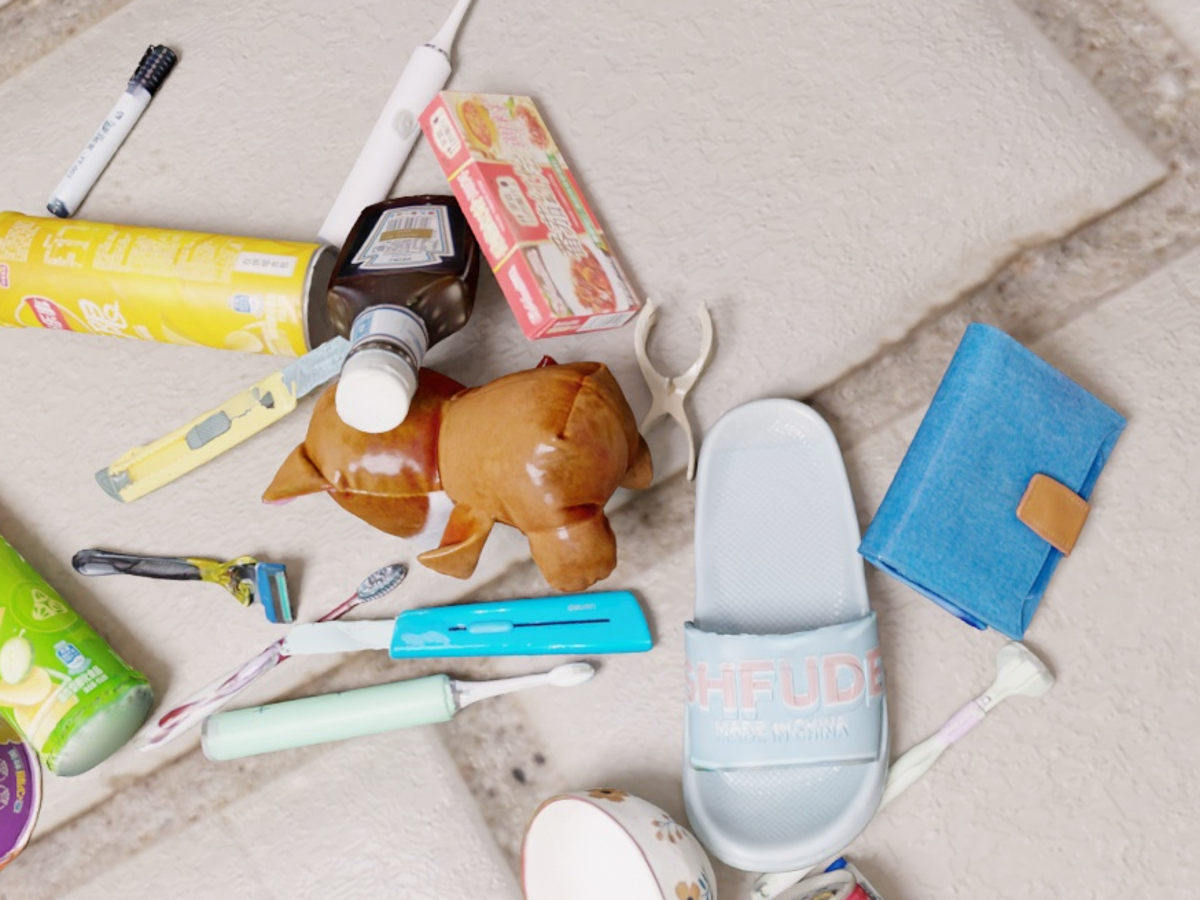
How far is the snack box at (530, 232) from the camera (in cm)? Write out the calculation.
Edges: (465, 93), (589, 332)
Actual size parallel to the image plane ≈ 15.3 cm
Size in pixels = √((589 − 465)² + (332 − 93)²) = 269 px
Focal length ≈ 1260 px
Distance from the camera = focal length × actual size ÷ size in pixels = 1260 × 15.3 ÷ 269 = 71.7 cm
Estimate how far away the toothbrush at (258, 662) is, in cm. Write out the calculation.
Edges: (139, 747), (407, 566)
Actual size parallel to the image plane ≈ 18.5 cm
Size in pixels = √((407 − 139)² + (747 − 566)²) = 323 px
Distance from the camera = focal length × actual size ÷ size in pixels = 1260 × 18.5 ÷ 323 = 72.2 cm
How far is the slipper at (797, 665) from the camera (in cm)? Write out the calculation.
Edges: (785, 399), (785, 871)
Actual size parallel to the image plane ≈ 24.0 cm
Size in pixels = 871 − 399 = 472 px
Distance from the camera = focal length × actual size ÷ size in pixels = 1260 × 24.0 ÷ 472 = 64.1 cm
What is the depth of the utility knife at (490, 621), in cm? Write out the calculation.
Edges: (286, 633), (649, 624)
Actual size parallel to the image plane ≈ 20.1 cm
Size in pixels = √((649 − 286)² + (633 − 624)²) = 363 px
Distance from the camera = focal length × actual size ÷ size in pixels = 1260 × 20.1 ÷ 363 = 69.8 cm
